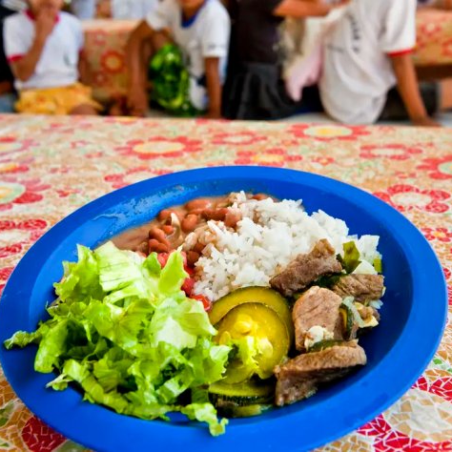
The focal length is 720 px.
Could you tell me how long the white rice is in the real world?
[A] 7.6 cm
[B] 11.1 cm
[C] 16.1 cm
[B] 11.1 cm
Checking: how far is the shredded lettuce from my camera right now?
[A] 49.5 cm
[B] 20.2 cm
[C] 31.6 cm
[C] 31.6 cm
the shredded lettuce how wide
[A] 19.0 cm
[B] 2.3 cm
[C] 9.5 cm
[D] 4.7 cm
[C] 9.5 cm
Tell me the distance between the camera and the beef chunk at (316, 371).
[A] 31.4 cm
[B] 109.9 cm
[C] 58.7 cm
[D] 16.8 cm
[A] 31.4 cm
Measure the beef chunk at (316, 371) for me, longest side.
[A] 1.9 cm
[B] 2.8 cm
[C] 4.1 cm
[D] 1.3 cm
[C] 4.1 cm
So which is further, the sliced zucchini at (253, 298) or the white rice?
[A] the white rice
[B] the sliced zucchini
[A] the white rice
